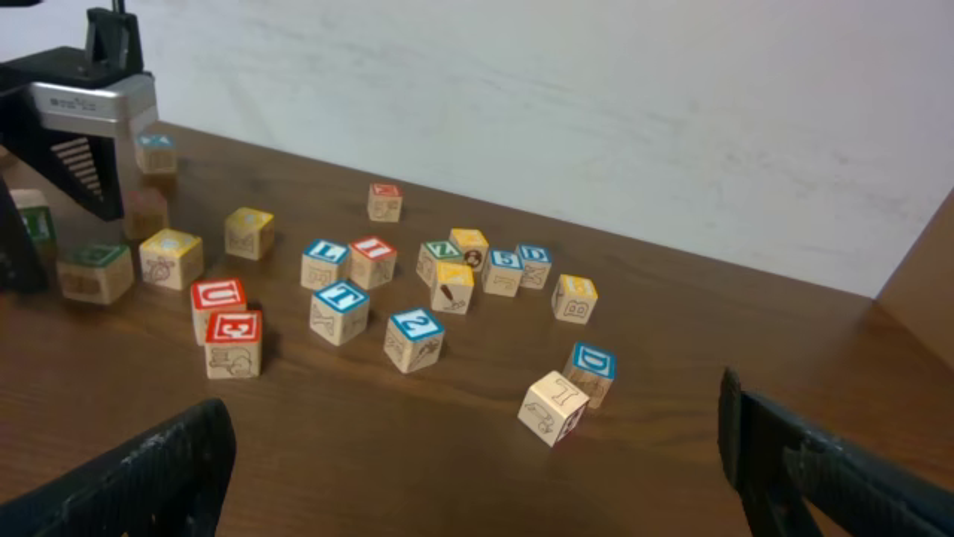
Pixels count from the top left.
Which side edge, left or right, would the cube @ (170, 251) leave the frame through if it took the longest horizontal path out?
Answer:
right
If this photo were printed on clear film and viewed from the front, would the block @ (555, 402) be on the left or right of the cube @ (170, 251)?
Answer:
right
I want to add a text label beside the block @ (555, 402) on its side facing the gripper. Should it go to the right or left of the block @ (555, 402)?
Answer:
left
